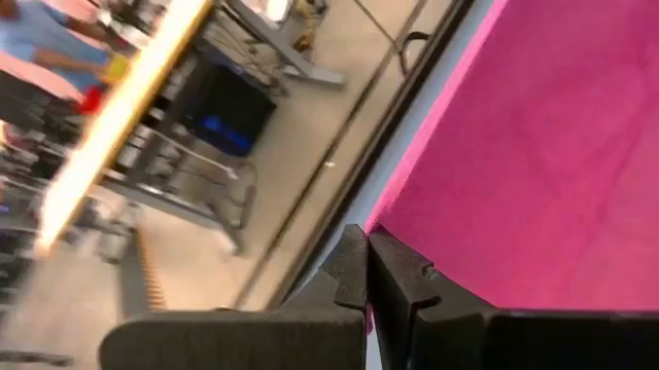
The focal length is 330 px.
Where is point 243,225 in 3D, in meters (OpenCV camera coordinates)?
(-0.654, 0.273, 2.453)

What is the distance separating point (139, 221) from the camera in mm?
3775

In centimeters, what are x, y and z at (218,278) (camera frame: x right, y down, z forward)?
(-81.9, 64.7, 239.8)

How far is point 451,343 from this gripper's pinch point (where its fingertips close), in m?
0.066

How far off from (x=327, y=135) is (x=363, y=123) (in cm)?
29.5

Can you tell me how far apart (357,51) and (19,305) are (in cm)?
457.2

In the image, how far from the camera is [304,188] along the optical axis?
2.153m

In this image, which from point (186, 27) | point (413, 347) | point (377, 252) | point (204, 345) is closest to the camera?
point (204, 345)

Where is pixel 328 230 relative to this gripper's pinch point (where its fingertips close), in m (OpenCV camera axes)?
(-0.014, 0.034, 0.309)

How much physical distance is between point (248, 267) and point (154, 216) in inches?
77.82

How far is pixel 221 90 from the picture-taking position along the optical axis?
2575mm

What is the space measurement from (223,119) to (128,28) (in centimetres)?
90.0

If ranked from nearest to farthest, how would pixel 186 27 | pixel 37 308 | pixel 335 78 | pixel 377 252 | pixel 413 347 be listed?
pixel 413 347
pixel 377 252
pixel 186 27
pixel 335 78
pixel 37 308

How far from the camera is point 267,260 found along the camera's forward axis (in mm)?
2127

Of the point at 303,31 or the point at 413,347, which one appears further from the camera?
the point at 303,31

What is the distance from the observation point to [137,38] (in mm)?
2406

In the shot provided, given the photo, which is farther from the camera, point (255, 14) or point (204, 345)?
point (255, 14)

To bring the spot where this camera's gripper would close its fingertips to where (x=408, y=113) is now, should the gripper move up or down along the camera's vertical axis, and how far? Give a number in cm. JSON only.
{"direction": "up", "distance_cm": 11.6}

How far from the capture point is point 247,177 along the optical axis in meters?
2.689

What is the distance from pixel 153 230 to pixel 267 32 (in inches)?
94.96

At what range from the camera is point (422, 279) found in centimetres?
6.9

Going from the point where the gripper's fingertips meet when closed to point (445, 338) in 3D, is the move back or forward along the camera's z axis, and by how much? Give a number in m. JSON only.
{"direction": "back", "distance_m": 0.063}

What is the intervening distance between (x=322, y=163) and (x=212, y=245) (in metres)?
1.185

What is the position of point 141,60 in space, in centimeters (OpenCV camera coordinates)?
(-126.0, -85.0, 218.1)

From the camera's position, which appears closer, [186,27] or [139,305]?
[186,27]

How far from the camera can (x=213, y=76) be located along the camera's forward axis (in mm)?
2519

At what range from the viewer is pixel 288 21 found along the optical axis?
10.098 ft
